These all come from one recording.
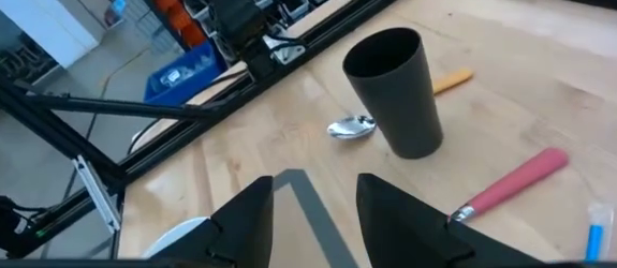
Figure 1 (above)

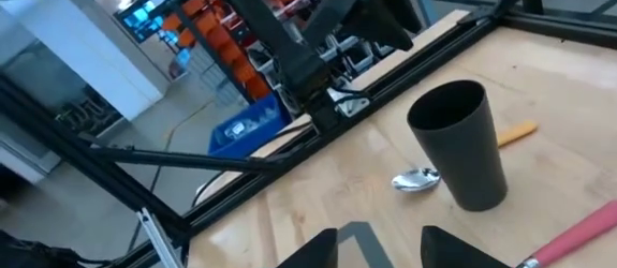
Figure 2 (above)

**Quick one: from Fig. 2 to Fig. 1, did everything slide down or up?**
Up

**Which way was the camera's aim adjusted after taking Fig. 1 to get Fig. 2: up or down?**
Up

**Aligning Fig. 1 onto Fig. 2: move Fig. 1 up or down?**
Down

